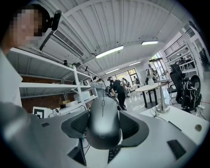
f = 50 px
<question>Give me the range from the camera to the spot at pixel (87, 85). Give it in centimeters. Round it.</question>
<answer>169 cm</answer>
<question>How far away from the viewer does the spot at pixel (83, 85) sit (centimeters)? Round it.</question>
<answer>133 cm</answer>
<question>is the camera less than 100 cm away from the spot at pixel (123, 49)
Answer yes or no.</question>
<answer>no</answer>
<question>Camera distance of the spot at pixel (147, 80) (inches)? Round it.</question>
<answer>91 in</answer>
